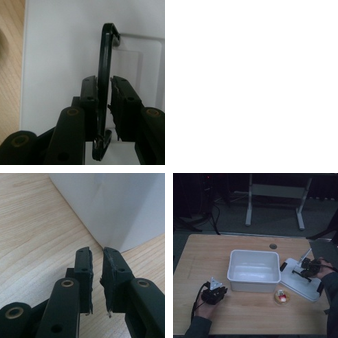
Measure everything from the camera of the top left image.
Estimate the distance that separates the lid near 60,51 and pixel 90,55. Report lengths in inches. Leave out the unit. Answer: 1
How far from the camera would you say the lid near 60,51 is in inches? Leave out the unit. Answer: 6
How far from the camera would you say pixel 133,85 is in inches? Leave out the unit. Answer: 6
